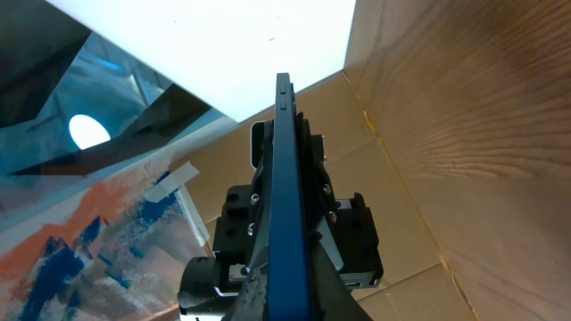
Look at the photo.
Depth-wise, of point (460, 99) and point (195, 233), the nearer is point (460, 99).
The distance between the lens and point (110, 36) is 37.7 centimeters.
Relative to the camera, point (153, 242) sits at a depth of 93.2 centimeters.
